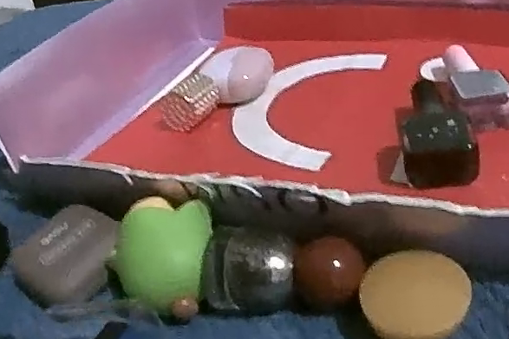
What gripper opening do I need for the brown ball located at <329, 265>? I need it in centimeters. Tell me briefly. roughly 2.5 centimetres
What distance is the brown ball located at <329, 265> from the camera at? I need it in centimeters. Tell me briefly. Roughly 18.4 centimetres from the viewpoint.
The box located at <63, 101> — depth? I need it in centimeters. Tell me briefly. Approximately 29.3 centimetres.
distance from the box located at <63, 101> to the brown ball located at <329, 265>? I need it in centimeters. Tell me briefly. approx 20.9 centimetres
